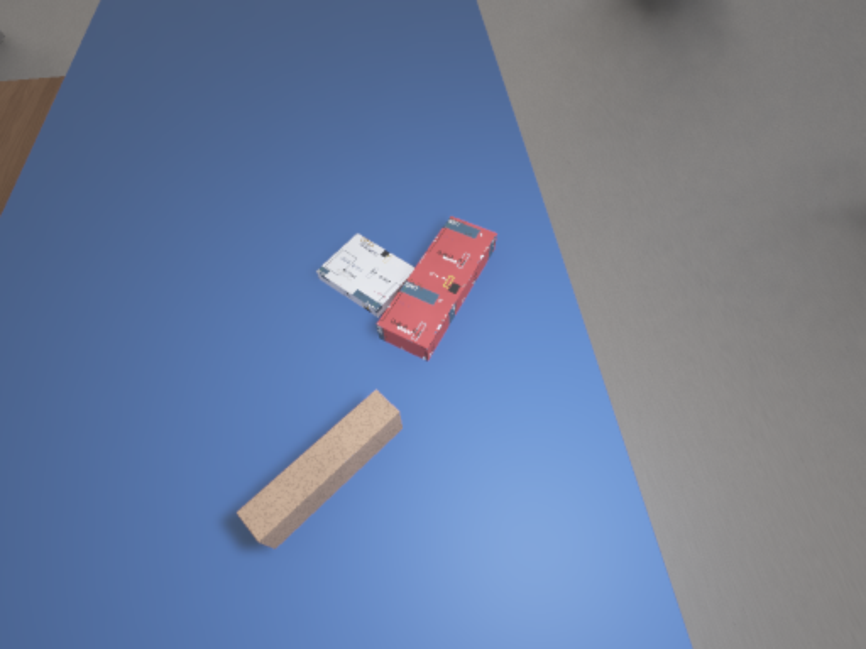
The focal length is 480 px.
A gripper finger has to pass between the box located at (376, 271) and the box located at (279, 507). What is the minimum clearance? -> 6.3 in
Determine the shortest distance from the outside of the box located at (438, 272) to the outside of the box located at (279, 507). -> 4.0 in
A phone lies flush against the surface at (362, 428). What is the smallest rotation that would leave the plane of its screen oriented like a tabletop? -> 1 degree
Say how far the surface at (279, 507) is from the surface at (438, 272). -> 16.8 in
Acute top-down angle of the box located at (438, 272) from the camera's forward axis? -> 29 degrees
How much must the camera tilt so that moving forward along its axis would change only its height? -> 31 degrees
